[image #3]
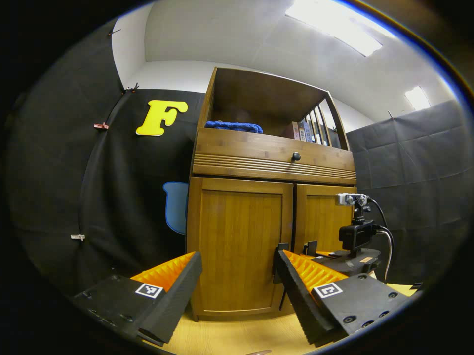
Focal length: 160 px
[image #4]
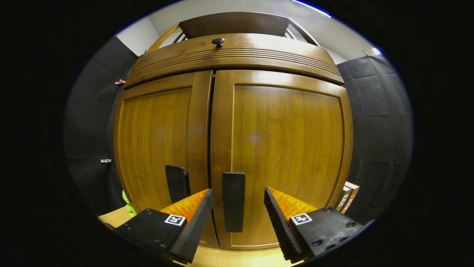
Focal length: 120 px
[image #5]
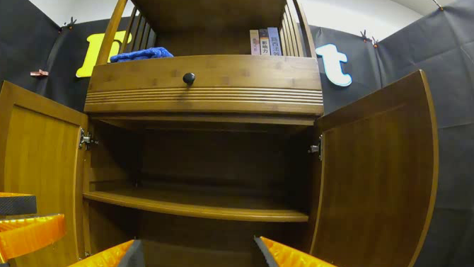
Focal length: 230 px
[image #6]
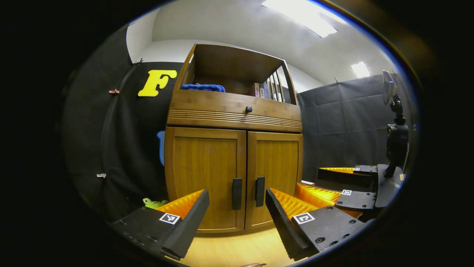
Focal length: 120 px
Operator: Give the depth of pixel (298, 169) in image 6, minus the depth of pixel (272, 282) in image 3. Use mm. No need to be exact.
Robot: 110
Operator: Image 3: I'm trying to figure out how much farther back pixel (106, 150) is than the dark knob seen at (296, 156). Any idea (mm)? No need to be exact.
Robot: 279
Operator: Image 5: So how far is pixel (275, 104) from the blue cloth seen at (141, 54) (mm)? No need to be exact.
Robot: 395
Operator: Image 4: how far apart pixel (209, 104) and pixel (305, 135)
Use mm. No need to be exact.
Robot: 164
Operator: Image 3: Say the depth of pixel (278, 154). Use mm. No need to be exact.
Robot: 439
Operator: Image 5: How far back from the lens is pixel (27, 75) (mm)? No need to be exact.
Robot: 752
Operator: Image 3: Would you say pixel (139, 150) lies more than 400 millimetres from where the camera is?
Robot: yes
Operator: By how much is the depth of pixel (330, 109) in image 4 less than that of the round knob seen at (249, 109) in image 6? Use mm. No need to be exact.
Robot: 251
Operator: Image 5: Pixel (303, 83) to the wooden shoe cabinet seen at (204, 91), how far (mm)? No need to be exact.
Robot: 216
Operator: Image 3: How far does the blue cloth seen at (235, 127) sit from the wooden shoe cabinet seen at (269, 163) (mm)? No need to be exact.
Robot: 180
